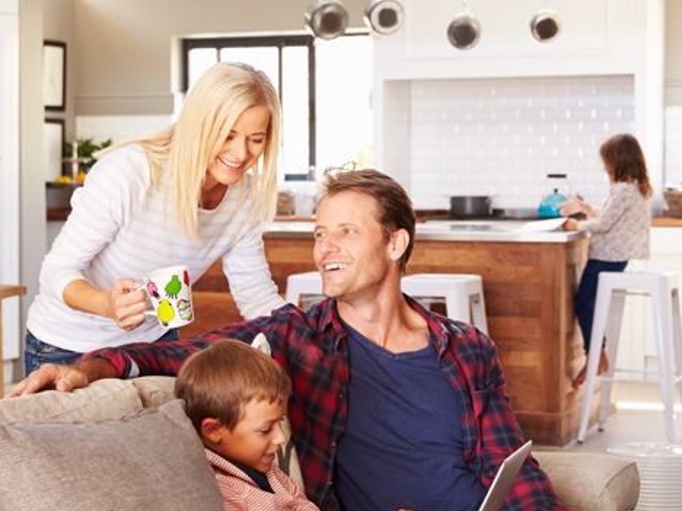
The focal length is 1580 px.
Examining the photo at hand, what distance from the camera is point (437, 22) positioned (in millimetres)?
8975

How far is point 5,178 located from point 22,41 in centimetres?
74

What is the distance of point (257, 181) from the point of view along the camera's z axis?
10.9 feet

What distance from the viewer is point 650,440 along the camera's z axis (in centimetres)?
662

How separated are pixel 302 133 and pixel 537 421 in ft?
12.9

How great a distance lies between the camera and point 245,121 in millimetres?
3057

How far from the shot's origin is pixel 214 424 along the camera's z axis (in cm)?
260

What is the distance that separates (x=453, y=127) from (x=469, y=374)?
6659 mm

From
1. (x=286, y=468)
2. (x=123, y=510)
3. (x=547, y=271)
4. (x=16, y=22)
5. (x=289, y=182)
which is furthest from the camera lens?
(x=289, y=182)

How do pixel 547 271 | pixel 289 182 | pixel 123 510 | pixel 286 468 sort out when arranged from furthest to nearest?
pixel 289 182 → pixel 547 271 → pixel 286 468 → pixel 123 510

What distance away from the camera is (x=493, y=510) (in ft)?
8.29

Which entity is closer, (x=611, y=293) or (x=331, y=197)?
(x=331, y=197)

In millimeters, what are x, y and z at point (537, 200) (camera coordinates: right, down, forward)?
(1167, -330, 9422)

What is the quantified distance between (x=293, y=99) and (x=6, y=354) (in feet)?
9.51

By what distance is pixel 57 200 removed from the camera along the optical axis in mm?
9691

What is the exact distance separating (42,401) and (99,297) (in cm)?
55

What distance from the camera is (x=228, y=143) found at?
10.1 ft

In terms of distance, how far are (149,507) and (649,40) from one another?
6869 mm

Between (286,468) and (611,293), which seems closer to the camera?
(286,468)

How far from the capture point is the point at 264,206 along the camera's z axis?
11.0 ft

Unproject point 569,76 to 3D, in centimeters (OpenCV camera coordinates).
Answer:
(129, -102, 897)

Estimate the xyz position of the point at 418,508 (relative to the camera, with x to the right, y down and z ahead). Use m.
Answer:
(0.14, 0.47, 2.92)
